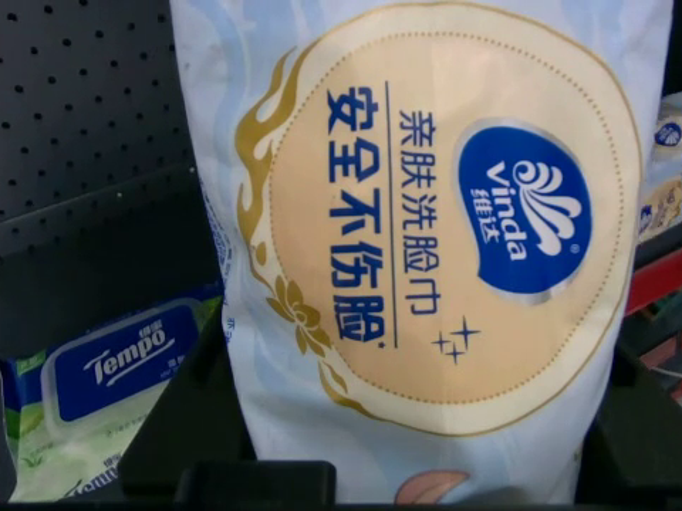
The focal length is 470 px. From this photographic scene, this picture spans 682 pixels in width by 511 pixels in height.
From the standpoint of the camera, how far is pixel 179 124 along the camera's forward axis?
17.69 inches

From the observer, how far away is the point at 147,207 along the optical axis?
1.604ft

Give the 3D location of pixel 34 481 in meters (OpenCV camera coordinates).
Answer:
(-0.175, 0.130, 0.270)

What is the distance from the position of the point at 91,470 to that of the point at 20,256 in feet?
0.901

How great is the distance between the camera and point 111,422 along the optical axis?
28.2 cm

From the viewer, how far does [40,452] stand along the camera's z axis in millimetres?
276

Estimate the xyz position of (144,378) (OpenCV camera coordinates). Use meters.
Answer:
(-0.123, 0.077, 0.296)

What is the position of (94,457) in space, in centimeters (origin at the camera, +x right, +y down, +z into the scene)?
(-14.7, 12.1, 28.0)

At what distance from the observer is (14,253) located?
0.464 metres

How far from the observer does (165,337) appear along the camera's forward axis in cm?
31.2

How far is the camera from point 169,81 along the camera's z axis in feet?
1.379

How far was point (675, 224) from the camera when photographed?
415mm

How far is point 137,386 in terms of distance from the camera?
11.51 inches
